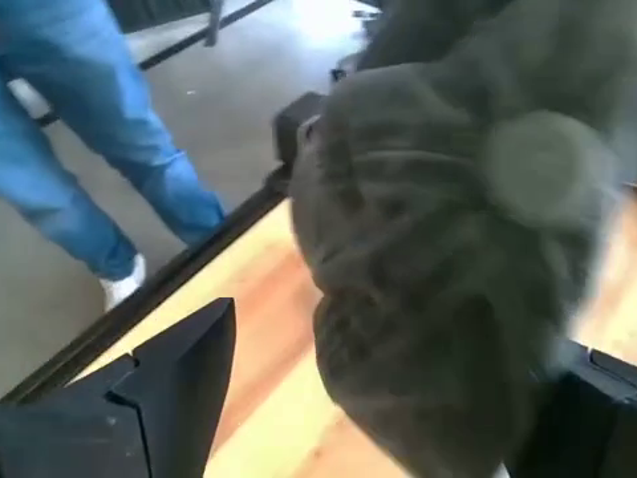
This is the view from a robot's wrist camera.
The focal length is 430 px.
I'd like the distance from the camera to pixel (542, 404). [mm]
73

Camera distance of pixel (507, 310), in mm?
72

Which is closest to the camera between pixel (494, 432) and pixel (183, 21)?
pixel (494, 432)

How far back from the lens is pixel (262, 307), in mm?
279

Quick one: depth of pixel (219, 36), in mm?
1977

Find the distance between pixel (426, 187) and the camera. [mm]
76

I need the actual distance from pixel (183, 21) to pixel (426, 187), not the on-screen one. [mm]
2319

